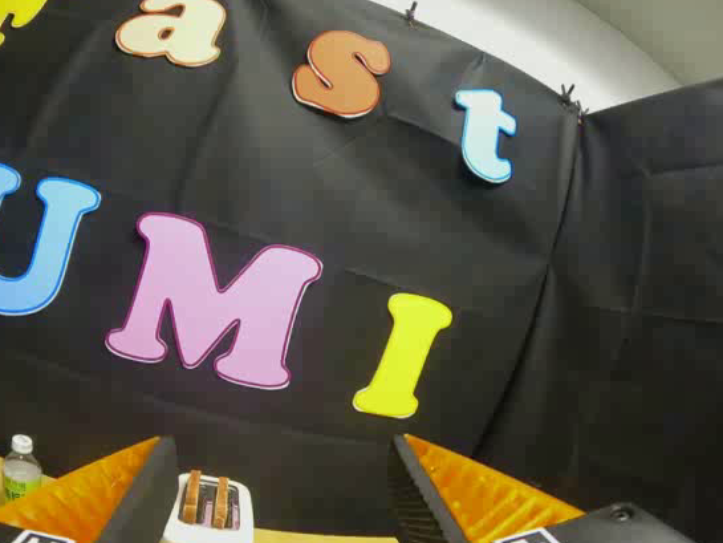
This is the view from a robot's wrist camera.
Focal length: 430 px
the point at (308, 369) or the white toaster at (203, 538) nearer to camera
white toaster at (203, 538)
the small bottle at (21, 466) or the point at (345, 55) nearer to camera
small bottle at (21, 466)
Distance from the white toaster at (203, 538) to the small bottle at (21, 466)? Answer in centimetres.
26.5
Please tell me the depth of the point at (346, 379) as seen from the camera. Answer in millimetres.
843
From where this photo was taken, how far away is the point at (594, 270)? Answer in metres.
0.966
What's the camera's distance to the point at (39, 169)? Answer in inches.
24.8
